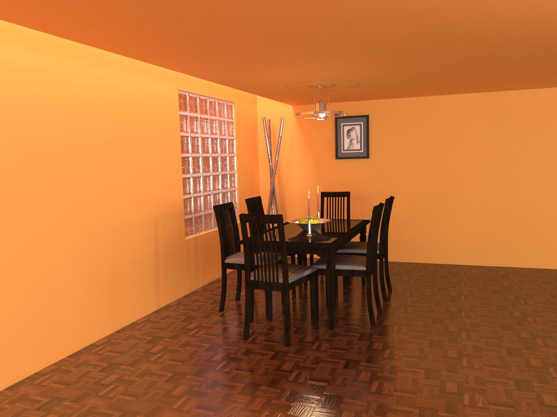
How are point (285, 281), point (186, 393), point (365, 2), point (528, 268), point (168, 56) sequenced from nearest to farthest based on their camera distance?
point (365, 2)
point (186, 393)
point (168, 56)
point (285, 281)
point (528, 268)

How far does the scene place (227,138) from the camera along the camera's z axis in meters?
4.84

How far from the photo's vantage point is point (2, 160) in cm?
243

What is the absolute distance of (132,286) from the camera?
3.41 metres

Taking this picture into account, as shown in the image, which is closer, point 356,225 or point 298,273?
point 298,273

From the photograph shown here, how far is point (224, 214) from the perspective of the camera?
12.1 ft

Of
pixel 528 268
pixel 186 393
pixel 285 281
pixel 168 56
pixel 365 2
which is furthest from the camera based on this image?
pixel 528 268

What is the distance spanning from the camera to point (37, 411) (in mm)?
2219

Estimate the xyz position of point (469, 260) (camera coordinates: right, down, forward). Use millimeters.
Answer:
(1933, 532, 4890)

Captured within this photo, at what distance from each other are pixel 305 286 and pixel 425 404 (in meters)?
2.12

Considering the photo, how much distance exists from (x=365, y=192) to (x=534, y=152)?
1.66 metres

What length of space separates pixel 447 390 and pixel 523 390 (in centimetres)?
35

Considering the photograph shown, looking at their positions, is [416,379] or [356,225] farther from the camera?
[356,225]

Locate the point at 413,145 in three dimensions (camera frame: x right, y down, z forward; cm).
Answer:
(138, -65, 496)

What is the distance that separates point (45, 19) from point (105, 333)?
200 centimetres

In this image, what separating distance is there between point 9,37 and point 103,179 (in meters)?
0.98

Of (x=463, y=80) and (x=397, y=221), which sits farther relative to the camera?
(x=397, y=221)

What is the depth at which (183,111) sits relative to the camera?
13.3ft

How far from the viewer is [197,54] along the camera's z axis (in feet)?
8.71

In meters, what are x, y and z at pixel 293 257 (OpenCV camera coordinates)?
(0.12, 0.40, 3.96)

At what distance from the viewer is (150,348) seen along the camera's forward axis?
2.93m

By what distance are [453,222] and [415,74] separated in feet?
6.34

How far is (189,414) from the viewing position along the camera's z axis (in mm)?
2157
